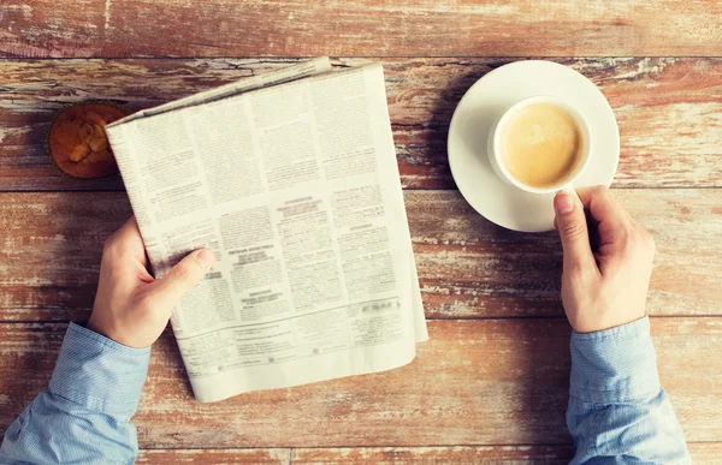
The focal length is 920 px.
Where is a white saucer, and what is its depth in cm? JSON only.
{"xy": [492, 109], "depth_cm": 80.7}
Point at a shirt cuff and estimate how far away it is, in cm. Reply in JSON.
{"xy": [100, 373], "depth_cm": 79.3}
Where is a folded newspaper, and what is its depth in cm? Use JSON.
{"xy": [279, 226], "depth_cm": 80.8}
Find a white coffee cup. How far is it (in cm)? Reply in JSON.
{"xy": [497, 145], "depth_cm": 78.3}
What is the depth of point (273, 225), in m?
0.808
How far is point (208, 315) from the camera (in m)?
0.828
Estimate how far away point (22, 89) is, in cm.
82.9
